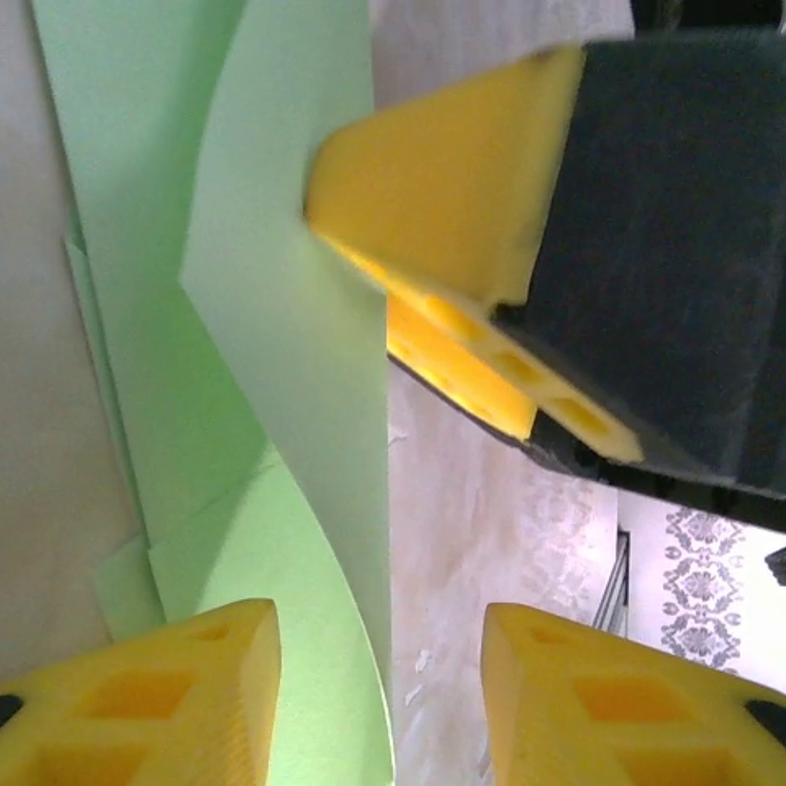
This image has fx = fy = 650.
<question>Along the line the hand is pointing, how far ahead of the fingertips does the green paper near 297,326 lie?</question>
<answer>Around 3.4 centimetres.</answer>
<question>For the green paper near 297,326, give the up-or-down offset from the gripper's boresight in the wrist image.</question>
<answer>3.5 centimetres up.</answer>
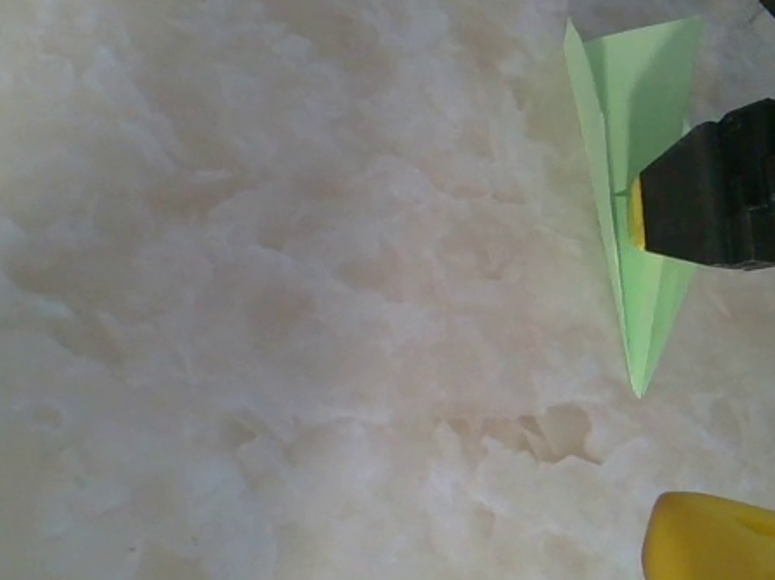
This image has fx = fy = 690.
<question>Along the line the hand is pointing, how far ahead of the fingertips does the green paper near 633,77 lie?</question>
<answer>Around 33.1 centimetres.</answer>
<question>For the green paper near 633,77, give the up-or-down offset from the gripper's boresight in the wrist image.</question>
<answer>0.3 centimetres up.</answer>
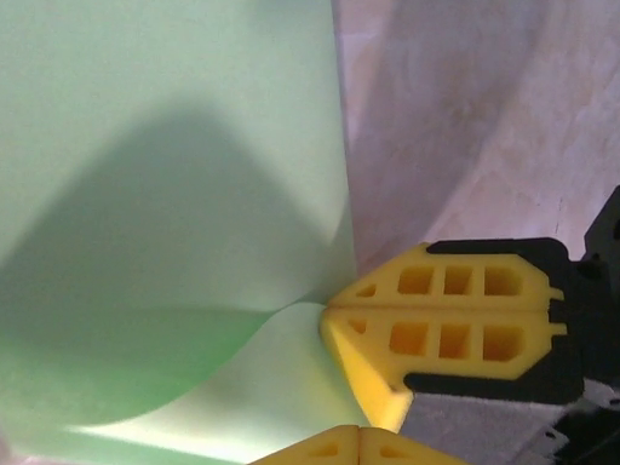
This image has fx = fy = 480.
<question>Along the line the hand is pointing, how far ahead of the fingertips does the green paper near 162,206 lie?</question>
<answer>Around 3.0 centimetres.</answer>
<question>For the green paper near 162,206, give the up-or-down offset from the gripper's boresight in the wrist image.</question>
<answer>4.0 centimetres up.</answer>
